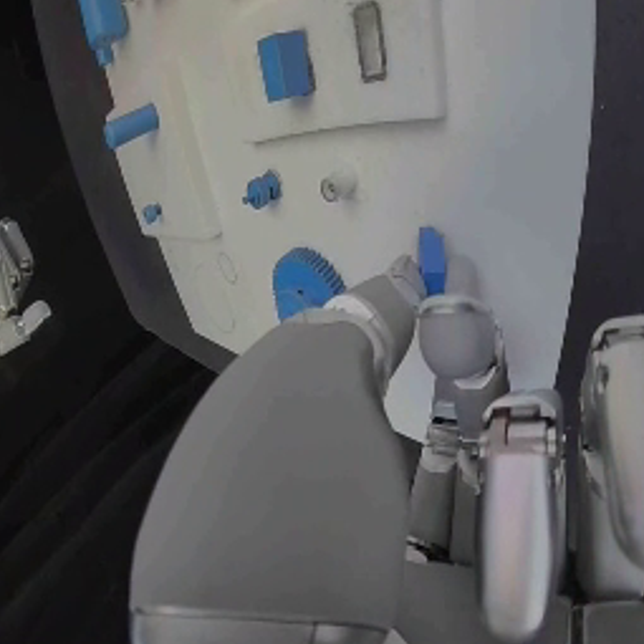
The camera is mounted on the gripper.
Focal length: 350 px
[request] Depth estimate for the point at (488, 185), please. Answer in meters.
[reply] That's 0.118 m.
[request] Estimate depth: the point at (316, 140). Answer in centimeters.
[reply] Its depth is about 16.2 cm.
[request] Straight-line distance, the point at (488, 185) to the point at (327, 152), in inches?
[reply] Looks like 3.1 in.
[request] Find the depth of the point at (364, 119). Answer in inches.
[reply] It's roughly 5.2 in from the lens.
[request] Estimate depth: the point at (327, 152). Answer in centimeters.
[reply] I'd estimate 16.2 cm.
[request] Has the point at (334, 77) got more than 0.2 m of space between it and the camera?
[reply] No.
